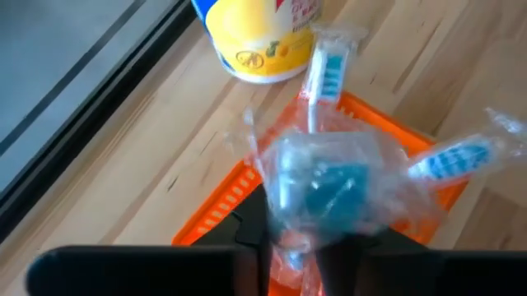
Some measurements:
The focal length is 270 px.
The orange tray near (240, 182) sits 2.7 inches from the gripper's fingertips.
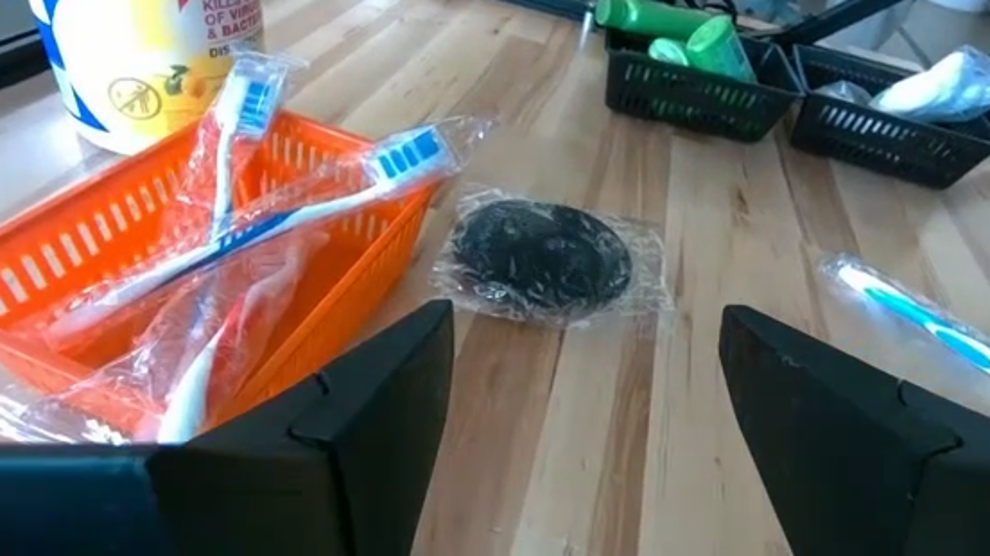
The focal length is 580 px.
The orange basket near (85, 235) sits 8.4 inches from the gripper's fingertips.
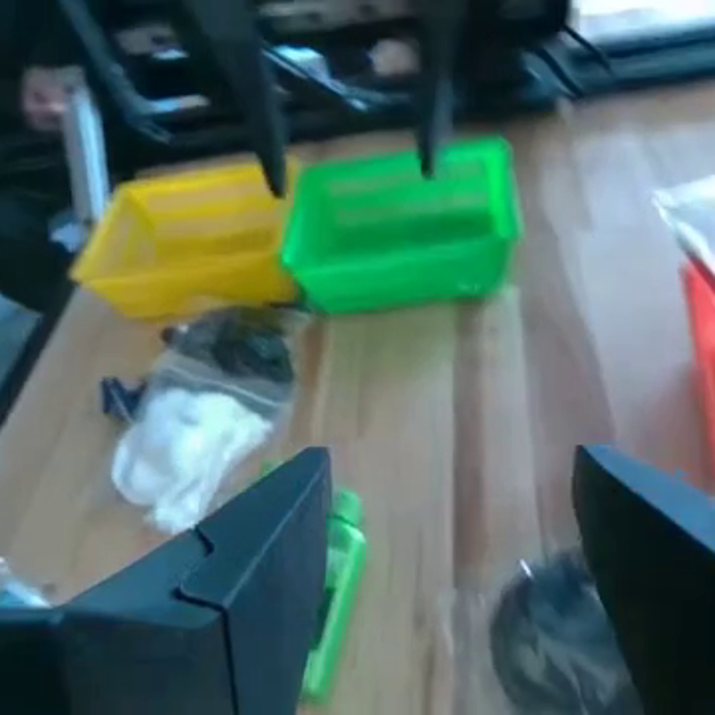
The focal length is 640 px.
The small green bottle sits 8.7 inches from the gripper's fingertips.
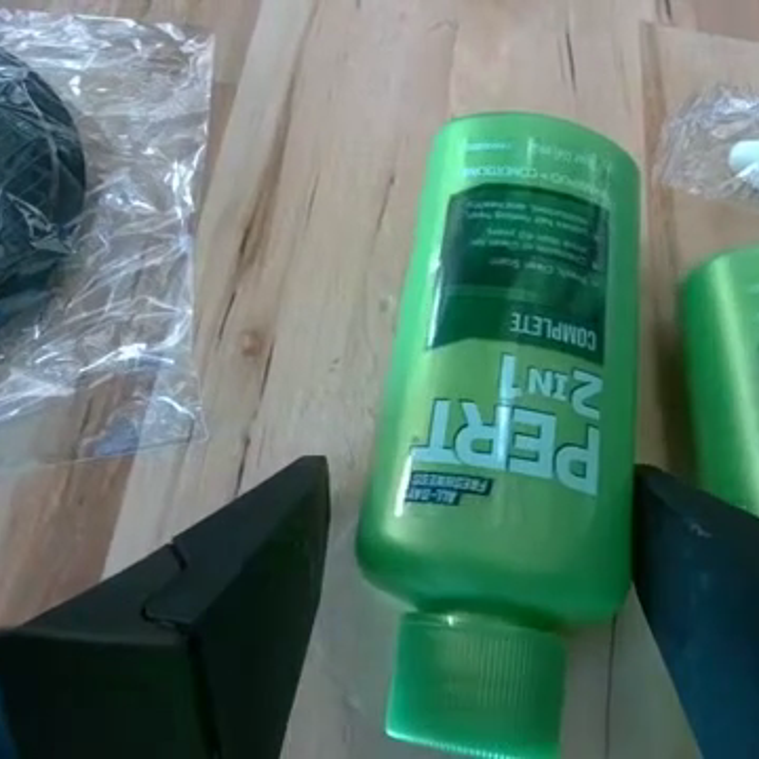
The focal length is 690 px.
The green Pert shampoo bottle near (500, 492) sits 0.7 inches from the gripper's fingertips.
